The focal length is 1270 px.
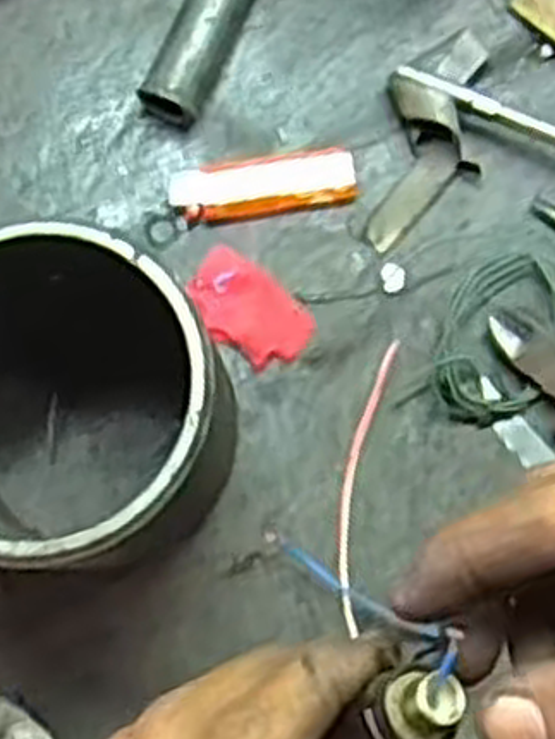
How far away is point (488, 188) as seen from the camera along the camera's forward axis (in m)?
0.561

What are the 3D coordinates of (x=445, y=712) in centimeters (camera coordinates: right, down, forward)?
(3.9, 7.8, 30.0)

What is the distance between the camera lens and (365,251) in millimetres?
558

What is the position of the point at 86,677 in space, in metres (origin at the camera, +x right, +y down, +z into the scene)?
(-0.075, 0.121, 0.529)

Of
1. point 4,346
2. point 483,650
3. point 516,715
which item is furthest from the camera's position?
point 4,346

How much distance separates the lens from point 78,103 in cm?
57.4

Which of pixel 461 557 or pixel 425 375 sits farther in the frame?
pixel 425 375

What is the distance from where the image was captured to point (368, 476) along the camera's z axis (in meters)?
0.541

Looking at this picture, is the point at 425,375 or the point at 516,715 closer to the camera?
the point at 516,715

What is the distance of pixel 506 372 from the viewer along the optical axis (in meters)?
0.541

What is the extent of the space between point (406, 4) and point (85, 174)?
0.553ft

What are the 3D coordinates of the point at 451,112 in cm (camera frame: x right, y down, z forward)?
(7.7, -11.4, 55.0)

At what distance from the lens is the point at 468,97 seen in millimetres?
554

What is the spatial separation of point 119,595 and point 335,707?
0.237 meters

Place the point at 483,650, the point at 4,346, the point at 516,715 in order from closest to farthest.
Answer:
the point at 516,715 < the point at 483,650 < the point at 4,346

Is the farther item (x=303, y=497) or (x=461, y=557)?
(x=303, y=497)

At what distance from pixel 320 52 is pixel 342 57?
1.1cm

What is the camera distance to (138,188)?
565 millimetres

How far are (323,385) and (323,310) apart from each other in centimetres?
3.3

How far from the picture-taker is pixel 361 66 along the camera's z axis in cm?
57.5

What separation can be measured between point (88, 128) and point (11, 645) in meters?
0.221

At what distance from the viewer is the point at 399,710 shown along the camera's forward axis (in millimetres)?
300
